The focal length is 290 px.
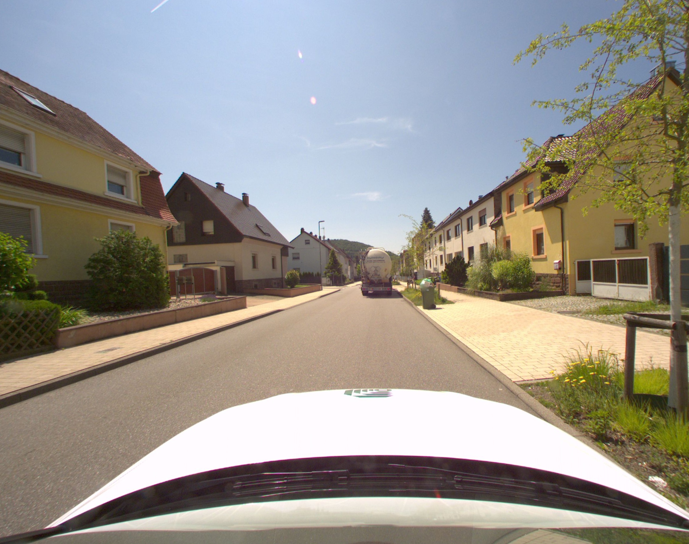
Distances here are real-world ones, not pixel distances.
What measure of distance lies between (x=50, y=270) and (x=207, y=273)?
9.53 metres

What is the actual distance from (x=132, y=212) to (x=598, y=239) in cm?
2079

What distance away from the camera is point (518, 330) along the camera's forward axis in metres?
7.08

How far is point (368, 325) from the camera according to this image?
9.19 meters

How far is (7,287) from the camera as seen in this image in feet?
21.6

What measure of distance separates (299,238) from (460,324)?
51875 millimetres

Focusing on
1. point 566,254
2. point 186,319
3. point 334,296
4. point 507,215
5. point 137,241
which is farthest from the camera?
point 334,296

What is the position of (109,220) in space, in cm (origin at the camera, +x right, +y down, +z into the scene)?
(-968, -208, 1287)

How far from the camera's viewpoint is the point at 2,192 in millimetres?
9345

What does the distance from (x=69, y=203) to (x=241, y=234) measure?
1233 centimetres

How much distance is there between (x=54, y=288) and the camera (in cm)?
1070

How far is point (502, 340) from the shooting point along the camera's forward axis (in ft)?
20.3

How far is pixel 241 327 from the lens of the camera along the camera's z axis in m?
9.71

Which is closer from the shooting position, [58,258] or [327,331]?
[327,331]

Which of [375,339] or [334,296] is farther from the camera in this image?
[334,296]

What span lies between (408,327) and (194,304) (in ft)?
30.8

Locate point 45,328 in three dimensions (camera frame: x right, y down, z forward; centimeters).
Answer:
(-614, 116, 646)

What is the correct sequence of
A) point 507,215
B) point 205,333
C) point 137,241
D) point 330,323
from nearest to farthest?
point 205,333 < point 330,323 < point 137,241 < point 507,215

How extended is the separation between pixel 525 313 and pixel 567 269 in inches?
217

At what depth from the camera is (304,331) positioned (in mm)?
8662

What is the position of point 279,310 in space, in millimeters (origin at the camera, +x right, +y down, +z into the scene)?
(-3027, 1843, 14121)

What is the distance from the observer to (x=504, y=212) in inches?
751

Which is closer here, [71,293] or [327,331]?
[327,331]
